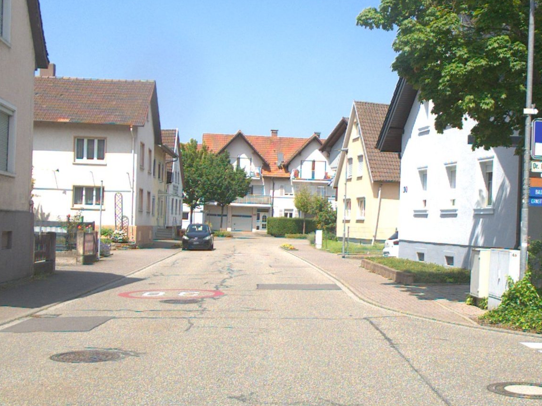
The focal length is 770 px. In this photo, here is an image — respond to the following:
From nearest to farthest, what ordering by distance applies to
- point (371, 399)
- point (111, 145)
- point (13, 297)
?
point (371, 399) < point (13, 297) < point (111, 145)

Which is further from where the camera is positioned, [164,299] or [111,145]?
[111,145]

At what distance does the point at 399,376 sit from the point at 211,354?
250cm

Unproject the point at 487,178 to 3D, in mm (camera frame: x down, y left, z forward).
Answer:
(-677, -6374, 22433)

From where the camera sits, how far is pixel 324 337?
10594 mm

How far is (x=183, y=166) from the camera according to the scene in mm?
73597

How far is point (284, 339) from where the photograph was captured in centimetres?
1026

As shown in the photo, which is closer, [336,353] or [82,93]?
[336,353]

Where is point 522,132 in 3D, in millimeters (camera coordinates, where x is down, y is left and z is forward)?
(-1342, -5009, 15201)

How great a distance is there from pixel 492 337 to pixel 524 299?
7.00 feet

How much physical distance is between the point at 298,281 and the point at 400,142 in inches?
378

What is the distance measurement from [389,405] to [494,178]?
1598 cm

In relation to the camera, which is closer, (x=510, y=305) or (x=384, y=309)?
(x=510, y=305)

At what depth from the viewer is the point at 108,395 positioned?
6.96 metres

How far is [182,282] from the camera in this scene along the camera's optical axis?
67.3 ft

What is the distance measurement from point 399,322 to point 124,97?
110ft

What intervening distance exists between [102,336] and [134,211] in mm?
30780

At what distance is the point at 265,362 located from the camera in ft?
28.2

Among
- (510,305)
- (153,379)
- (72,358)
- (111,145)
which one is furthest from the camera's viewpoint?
(111,145)

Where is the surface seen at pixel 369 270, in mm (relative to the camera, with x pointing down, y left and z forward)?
(2146, -3274, 25349)

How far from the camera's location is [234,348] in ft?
31.2

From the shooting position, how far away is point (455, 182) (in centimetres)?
2432

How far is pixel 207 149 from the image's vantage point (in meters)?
75.7
